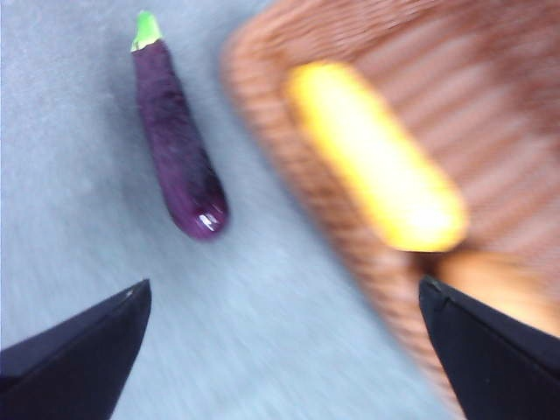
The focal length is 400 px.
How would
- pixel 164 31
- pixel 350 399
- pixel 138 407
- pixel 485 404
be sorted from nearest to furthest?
pixel 485 404
pixel 138 407
pixel 350 399
pixel 164 31

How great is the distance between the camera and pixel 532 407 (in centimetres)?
8.2

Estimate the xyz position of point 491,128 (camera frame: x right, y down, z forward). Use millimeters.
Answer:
(155, -62, 302)

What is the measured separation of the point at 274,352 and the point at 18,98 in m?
0.262

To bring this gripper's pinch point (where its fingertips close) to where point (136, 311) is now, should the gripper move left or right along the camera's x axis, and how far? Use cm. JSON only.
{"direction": "left", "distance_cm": 4.3}

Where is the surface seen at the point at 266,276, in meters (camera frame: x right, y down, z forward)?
(-0.015, 0.049, 0.293)

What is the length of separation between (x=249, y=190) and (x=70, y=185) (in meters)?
0.127

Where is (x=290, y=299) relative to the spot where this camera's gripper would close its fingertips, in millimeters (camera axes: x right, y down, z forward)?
(3, 39, 159)

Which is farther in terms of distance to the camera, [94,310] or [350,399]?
[350,399]

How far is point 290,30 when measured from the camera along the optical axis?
27.6 centimetres

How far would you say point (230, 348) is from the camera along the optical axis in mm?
277

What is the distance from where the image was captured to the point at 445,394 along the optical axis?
0.965ft

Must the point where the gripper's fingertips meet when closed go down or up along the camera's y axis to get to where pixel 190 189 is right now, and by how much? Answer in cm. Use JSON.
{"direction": "up", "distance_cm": 4.1}

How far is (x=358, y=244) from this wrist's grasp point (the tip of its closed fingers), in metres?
0.127

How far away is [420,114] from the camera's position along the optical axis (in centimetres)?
29.5

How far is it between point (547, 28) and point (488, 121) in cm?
7.5

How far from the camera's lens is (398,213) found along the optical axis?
244 mm

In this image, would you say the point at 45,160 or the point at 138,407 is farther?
the point at 45,160

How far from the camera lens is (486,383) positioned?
0.318 ft

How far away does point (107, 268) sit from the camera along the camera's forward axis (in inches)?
10.83

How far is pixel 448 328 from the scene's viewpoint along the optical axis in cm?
11.2

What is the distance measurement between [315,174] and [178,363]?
15.7 centimetres

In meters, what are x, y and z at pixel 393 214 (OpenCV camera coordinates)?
(0.065, 0.003, 0.244)

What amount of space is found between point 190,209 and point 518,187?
0.238 metres

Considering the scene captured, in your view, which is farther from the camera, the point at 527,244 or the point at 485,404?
the point at 527,244

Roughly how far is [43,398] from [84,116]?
10.36 inches

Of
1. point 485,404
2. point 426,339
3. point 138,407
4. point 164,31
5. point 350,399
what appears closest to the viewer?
point 485,404
